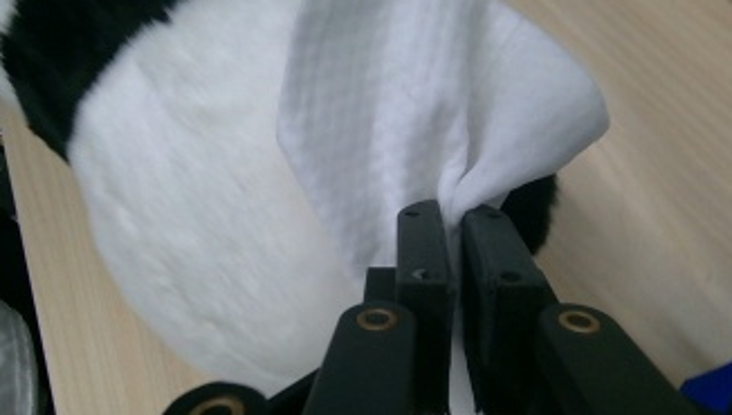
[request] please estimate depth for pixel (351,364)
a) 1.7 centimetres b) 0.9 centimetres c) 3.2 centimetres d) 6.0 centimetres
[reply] d
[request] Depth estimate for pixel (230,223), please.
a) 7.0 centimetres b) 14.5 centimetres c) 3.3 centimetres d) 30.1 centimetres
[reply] b
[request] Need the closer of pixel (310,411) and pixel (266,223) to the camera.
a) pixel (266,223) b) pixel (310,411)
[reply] b
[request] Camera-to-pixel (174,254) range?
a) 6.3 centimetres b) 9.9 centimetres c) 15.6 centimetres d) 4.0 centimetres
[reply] c
